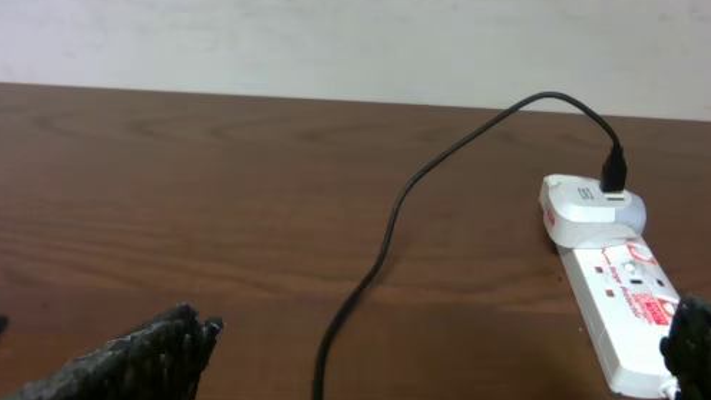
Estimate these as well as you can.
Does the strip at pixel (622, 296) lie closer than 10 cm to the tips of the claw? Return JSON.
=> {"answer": false}
